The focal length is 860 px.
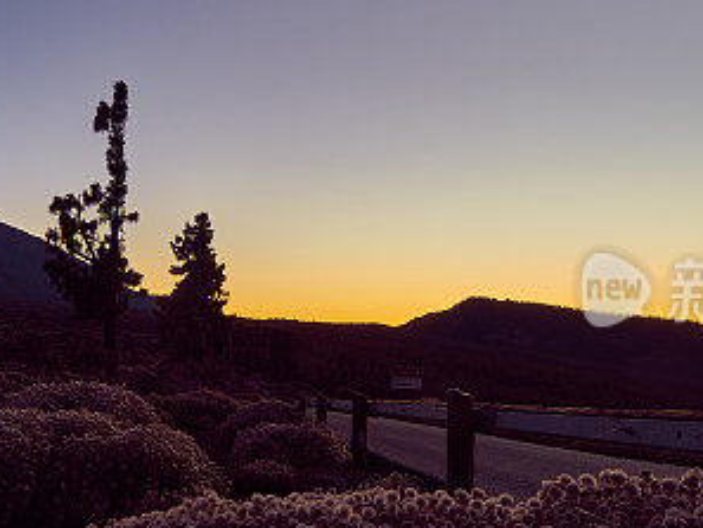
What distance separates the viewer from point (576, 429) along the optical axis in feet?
46.3

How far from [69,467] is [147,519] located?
11.5 feet

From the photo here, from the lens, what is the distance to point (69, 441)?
332 inches

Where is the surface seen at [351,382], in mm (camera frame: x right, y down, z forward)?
(-356, 6745, 48820)

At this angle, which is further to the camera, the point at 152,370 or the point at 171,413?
the point at 152,370

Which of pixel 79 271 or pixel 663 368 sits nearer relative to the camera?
pixel 79 271

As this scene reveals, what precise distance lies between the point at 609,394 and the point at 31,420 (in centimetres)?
5132

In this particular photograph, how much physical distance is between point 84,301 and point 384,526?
39.0 m

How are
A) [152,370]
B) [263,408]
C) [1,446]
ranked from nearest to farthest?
[1,446] < [263,408] < [152,370]

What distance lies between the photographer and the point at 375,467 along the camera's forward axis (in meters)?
13.4

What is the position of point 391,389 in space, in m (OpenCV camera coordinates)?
(1.78, 6.91, 47.68)

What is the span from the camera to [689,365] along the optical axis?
86.6 metres

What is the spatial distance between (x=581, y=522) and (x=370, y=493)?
54.5 inches

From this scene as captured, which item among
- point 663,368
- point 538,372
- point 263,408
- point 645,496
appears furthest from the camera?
point 663,368

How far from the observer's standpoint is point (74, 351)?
37527 mm

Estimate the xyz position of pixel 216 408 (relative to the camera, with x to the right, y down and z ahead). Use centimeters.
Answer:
(-326, 347, 1996)

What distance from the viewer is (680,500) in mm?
4576

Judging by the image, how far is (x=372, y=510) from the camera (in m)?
4.78

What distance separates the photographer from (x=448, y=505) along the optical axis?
4755 mm

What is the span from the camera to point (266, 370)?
51503 mm

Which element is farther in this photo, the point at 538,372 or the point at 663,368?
the point at 663,368

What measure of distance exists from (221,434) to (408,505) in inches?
490

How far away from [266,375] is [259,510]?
45.7m
